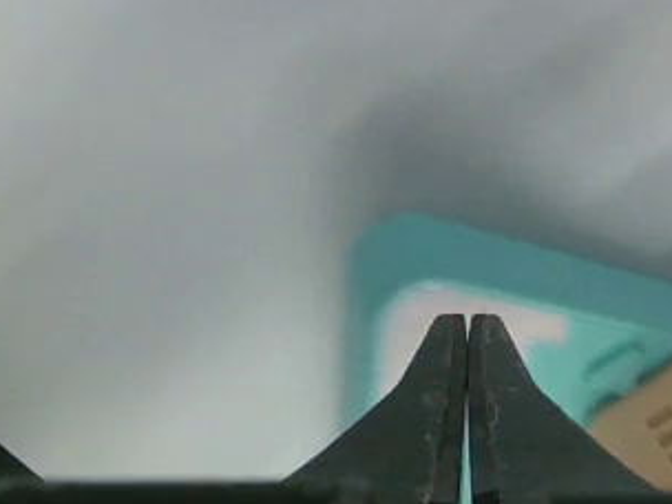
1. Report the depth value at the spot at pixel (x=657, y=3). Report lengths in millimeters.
218mm
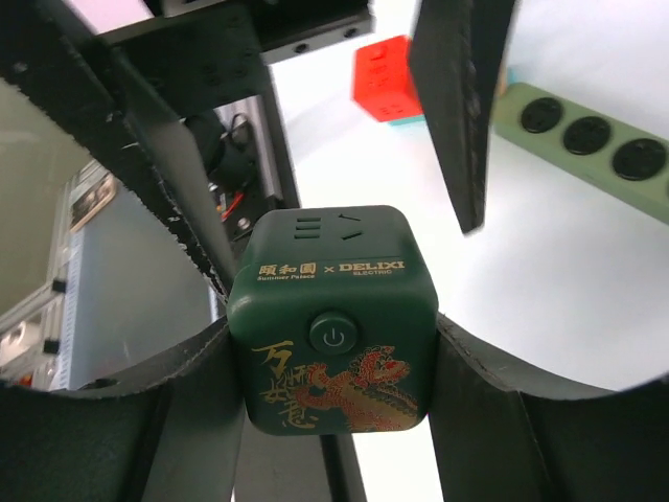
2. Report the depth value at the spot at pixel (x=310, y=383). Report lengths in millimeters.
116mm
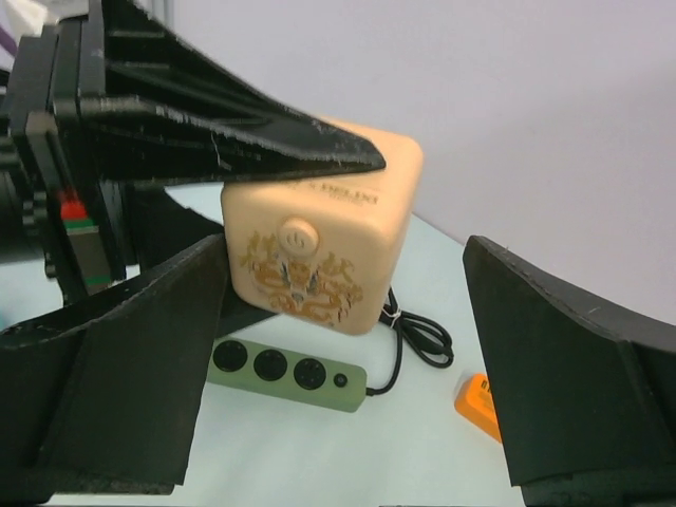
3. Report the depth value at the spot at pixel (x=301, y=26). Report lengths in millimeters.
605mm
